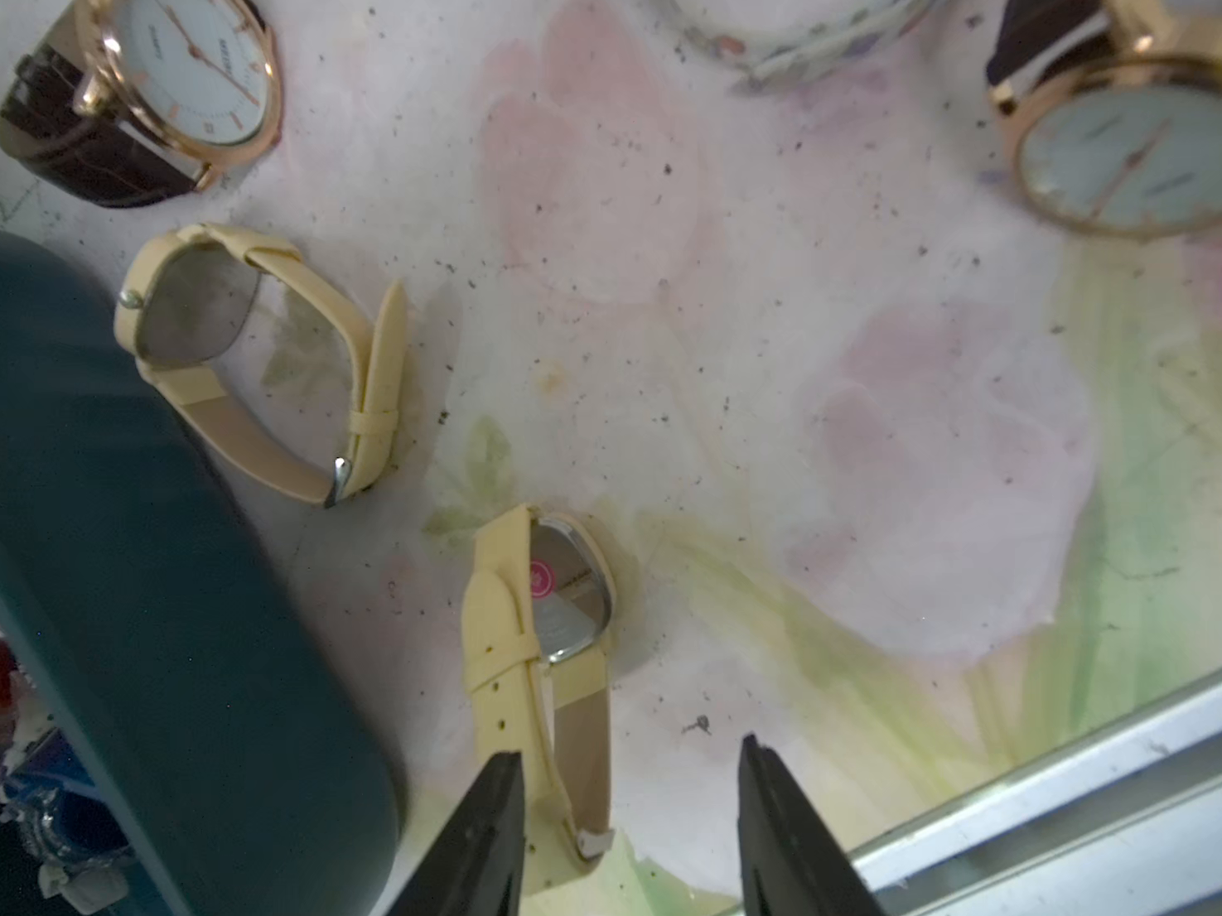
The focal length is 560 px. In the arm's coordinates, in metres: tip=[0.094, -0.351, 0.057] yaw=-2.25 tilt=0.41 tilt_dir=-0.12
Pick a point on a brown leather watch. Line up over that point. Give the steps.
Brown leather watch: at (143, 97)
Where the gripper would land: (676, 650)
Gap right in the image: about -0.113 m
Gap up in the image: about 0.122 m
Image right, in the arm's axes = (cos(yaw), sin(yaw)) = (cos(-2.25), sin(-2.25)) = (-0.628, -0.778)
Image up, in the arm's axes = (-sin(yaw), cos(yaw)) = (0.778, -0.628)
Move = gap right * image right + gap up * image up = -0.113 * (-0.628, -0.778) + 0.122 * (0.778, -0.628) = (0.166, 0.011) m
Target = tip + move = (0.094, -0.351) + (0.166, 0.011) = (0.260, -0.340) m
Distance to move = sqrt(0.166^2 + 0.011^2) = 0.166 m
Already lined up (within 0.02 m)? 0.166 >= 0.02, so no
